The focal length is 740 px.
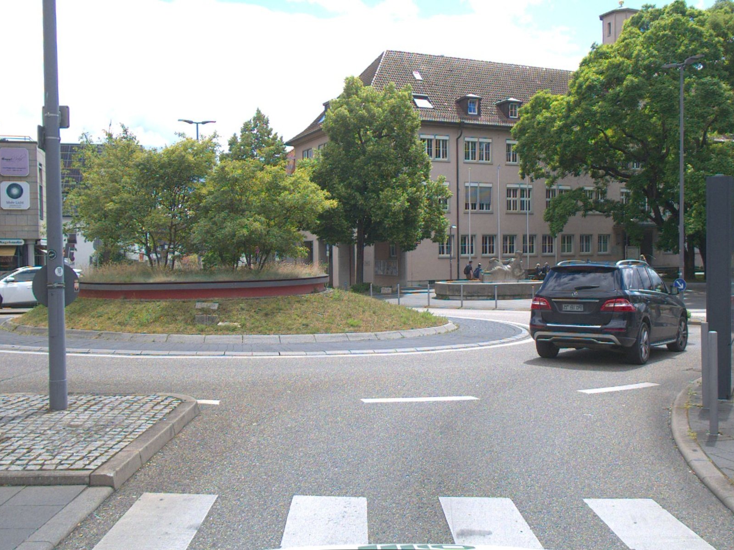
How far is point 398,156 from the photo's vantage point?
43.8 m

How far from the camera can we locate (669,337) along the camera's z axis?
13.6 meters

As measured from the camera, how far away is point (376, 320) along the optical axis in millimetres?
18270

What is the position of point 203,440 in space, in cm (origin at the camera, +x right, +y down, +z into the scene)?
(-145, 141, 662)

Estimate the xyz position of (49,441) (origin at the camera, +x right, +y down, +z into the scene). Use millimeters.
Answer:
(-2561, 1282, 6028)

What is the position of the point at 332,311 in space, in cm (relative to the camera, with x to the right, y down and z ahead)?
(-83, 86, 1795)

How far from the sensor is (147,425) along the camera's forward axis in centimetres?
668

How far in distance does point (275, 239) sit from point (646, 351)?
9275 millimetres

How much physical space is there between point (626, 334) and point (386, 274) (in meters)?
45.4

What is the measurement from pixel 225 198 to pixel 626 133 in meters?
31.7

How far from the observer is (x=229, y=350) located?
46.5 feet

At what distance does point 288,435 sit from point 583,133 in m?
37.8

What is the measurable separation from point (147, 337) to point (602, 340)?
915cm

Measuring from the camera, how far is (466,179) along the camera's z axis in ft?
183

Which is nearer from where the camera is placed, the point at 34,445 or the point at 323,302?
the point at 34,445

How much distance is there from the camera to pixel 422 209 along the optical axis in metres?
42.2

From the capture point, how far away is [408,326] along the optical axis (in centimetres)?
1824

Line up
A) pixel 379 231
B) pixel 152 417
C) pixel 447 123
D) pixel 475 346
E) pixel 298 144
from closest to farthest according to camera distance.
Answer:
pixel 152 417, pixel 475 346, pixel 379 231, pixel 447 123, pixel 298 144

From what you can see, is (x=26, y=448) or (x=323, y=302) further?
(x=323, y=302)

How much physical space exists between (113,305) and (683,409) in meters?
13.3

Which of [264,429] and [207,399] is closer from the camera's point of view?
[264,429]

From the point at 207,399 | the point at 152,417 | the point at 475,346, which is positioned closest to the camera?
the point at 152,417

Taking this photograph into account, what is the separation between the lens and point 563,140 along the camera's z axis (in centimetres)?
4299
